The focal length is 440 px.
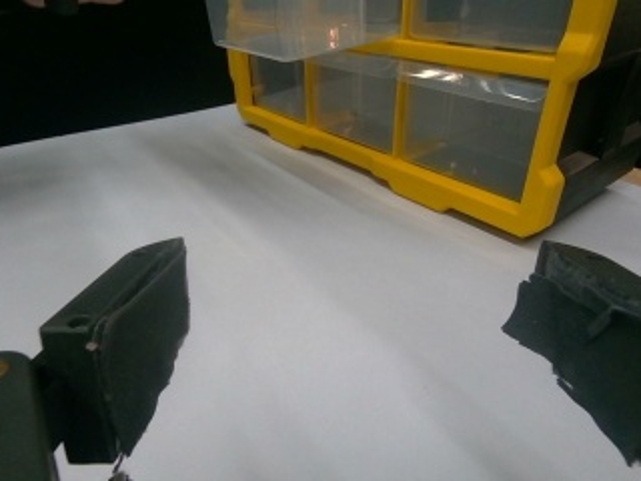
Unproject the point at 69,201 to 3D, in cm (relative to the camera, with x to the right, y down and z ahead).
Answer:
(-22.5, -3.5, 38.4)

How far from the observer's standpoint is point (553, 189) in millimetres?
269

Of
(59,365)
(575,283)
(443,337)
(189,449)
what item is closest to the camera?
(59,365)

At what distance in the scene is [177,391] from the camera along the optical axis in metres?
0.20

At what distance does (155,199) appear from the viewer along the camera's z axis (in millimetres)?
380

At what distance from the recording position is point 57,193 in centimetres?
39.9

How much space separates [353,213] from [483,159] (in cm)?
10.3

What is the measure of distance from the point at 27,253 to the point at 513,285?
1.095ft

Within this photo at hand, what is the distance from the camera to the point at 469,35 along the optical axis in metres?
0.28

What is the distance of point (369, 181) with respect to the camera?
1.299ft

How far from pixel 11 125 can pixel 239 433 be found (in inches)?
29.44

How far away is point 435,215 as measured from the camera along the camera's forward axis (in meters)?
0.34

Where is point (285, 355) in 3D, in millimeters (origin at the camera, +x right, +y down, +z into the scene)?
(-18, 58, 221)

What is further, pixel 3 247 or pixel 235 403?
pixel 3 247

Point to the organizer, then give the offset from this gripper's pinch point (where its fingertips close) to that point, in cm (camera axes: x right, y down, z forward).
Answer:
[451, 121], offset (8.9, -9.4, 20.7)

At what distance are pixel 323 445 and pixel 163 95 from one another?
0.79 m

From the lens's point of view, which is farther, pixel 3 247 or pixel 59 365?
pixel 3 247

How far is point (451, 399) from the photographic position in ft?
0.64
